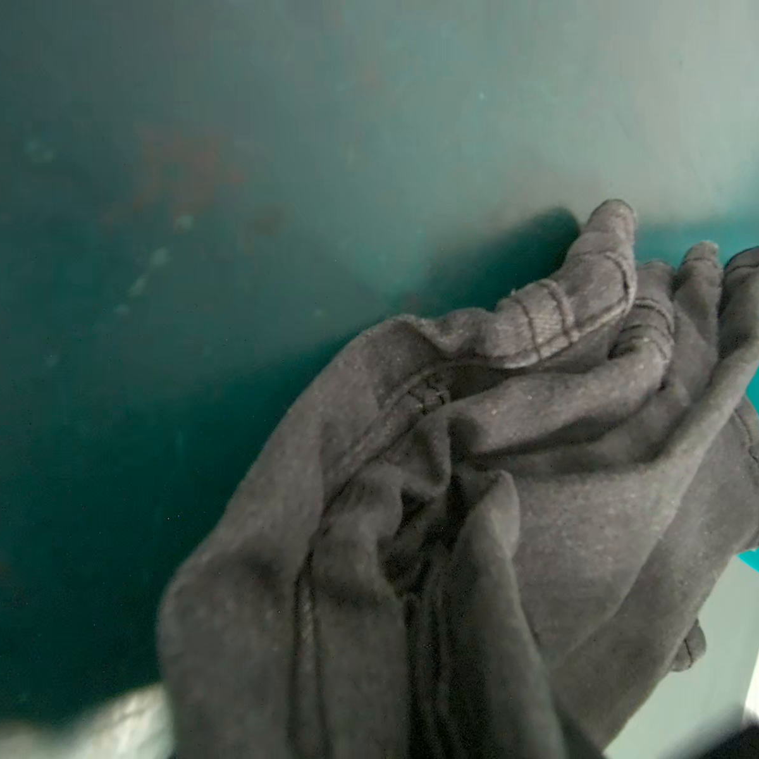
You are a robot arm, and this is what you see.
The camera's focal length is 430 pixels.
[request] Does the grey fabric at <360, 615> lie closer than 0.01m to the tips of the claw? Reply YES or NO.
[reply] NO
